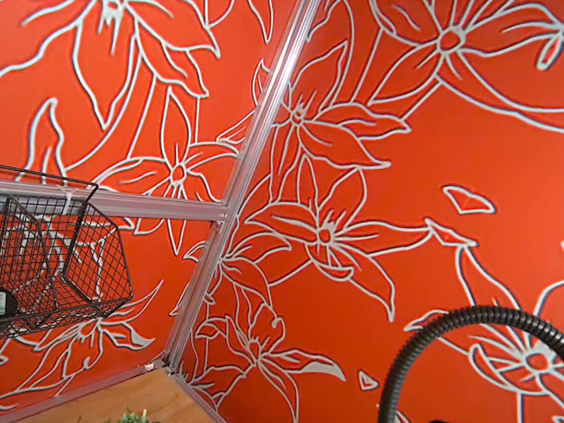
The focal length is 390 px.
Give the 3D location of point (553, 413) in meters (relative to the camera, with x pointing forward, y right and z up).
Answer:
(0.629, 0.422, -0.300)

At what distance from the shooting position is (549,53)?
0.67 meters

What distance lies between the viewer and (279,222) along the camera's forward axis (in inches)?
34.31

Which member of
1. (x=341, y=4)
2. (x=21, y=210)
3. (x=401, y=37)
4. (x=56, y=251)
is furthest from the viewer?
(x=341, y=4)

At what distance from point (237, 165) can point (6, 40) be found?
1.683 feet

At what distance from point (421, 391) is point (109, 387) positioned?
0.63 meters

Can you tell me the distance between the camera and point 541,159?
2.174 feet

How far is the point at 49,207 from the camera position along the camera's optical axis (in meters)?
0.54

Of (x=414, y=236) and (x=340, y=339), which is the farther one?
(x=340, y=339)

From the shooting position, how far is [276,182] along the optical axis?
2.891ft

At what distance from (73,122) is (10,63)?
0.346ft

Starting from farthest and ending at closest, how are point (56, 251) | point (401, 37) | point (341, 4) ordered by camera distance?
point (341, 4) → point (401, 37) → point (56, 251)

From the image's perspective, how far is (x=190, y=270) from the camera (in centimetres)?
92.8

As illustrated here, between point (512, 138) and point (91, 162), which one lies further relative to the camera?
point (512, 138)

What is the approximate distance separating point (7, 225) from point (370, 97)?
65.0 centimetres

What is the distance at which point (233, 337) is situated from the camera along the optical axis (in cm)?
91.5

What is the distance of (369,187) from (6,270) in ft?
2.08

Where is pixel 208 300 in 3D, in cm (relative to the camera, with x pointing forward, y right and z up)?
(95.6, -18.6, -21.1)

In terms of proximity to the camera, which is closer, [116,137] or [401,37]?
[116,137]

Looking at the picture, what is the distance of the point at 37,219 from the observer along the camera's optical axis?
1.770 feet

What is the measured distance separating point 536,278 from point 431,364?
0.704ft

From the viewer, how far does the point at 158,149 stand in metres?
0.70

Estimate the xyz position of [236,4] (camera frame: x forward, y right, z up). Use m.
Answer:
(0.716, -0.082, 0.333)
